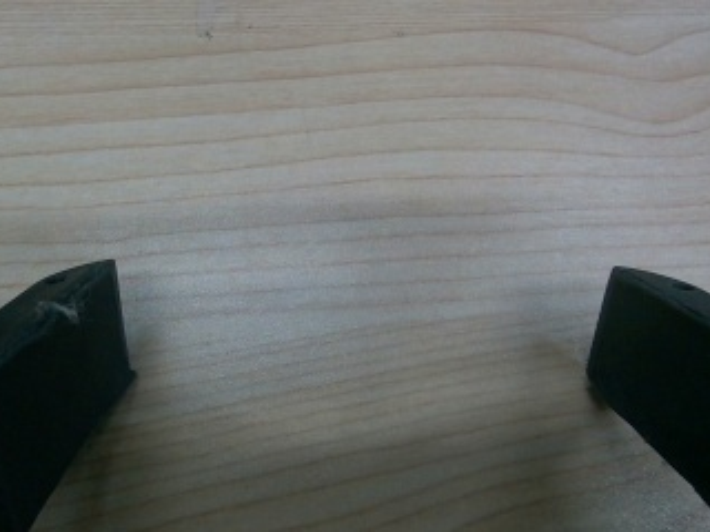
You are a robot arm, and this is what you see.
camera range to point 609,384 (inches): 3.8
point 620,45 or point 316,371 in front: point 316,371
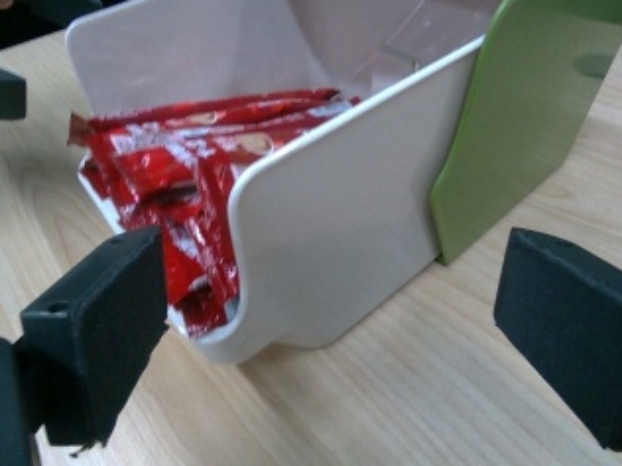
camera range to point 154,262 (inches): 3.4
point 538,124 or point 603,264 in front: point 603,264
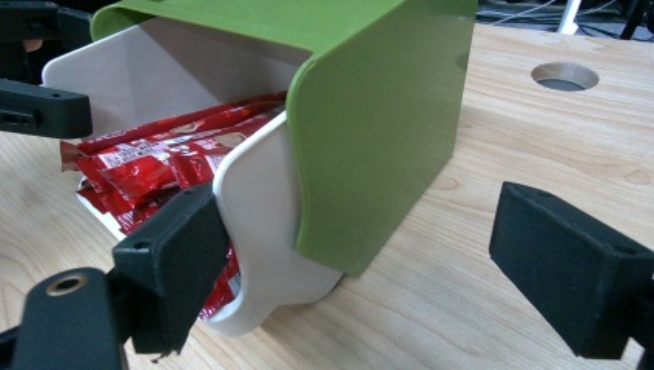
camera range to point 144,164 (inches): 6.5
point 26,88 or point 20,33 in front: point 26,88
